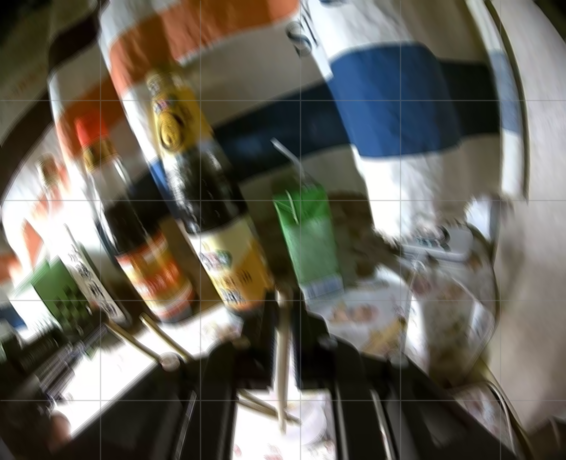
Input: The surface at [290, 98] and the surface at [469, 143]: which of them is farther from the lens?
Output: surface at [290, 98]
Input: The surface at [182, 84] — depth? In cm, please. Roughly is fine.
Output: 15
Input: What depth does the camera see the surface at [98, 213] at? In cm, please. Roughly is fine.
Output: 18
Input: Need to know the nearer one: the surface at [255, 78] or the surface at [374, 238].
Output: surface at [255, 78]
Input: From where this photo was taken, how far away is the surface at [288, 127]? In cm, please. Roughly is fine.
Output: 20
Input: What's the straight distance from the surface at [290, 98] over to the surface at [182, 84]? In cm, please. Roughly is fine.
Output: 10
